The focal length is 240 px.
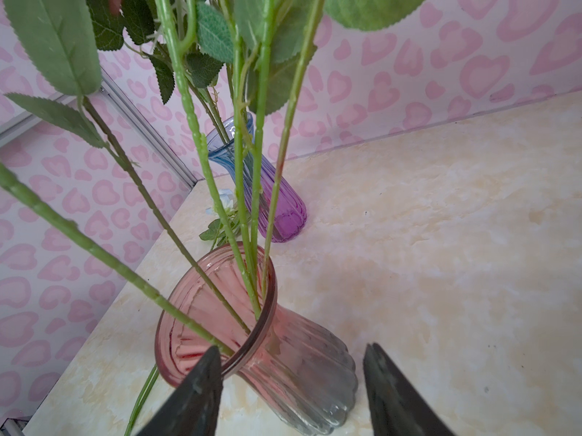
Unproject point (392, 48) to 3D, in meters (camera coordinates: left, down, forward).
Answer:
(-0.194, -0.304, 0.468)

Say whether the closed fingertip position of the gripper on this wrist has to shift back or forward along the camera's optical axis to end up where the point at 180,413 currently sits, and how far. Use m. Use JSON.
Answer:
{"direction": "back", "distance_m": 0.031}

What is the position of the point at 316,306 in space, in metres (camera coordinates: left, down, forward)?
(-0.039, 0.127, 0.374)

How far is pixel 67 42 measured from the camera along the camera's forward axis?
0.462 feet

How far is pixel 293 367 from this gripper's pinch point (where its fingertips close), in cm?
13.8

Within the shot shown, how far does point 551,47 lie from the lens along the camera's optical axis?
0.399 metres

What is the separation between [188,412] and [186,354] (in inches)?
4.70

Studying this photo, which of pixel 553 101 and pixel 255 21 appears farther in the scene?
pixel 553 101

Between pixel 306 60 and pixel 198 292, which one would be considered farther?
pixel 198 292

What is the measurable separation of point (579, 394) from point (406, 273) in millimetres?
175

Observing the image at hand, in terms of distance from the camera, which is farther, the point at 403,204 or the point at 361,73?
the point at 361,73

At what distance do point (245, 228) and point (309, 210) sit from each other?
1.197 feet

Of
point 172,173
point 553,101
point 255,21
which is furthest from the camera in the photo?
point 172,173

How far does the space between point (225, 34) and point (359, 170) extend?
1.442 feet

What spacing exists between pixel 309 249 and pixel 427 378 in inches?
9.67

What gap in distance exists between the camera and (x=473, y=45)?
16.87 inches

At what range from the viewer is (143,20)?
0.679 feet

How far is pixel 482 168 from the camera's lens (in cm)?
39.4

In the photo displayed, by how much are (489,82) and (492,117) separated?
0.212 feet

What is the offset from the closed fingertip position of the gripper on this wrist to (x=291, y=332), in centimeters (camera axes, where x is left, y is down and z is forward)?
(-0.1, 4.1, 11.4)

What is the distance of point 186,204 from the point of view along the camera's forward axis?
82.9cm

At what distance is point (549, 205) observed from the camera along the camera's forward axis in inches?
12.36

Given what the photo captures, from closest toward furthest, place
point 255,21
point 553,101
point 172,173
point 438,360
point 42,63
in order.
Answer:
1. point 255,21
2. point 42,63
3. point 438,360
4. point 553,101
5. point 172,173

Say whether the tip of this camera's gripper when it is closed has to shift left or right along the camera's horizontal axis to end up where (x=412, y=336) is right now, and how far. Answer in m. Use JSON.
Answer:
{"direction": "right", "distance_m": 0.147}

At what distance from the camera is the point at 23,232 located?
1.904 ft

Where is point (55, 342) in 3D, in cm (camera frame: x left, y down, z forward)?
(59.8, 29.4, 61.4)

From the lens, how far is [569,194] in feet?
1.021
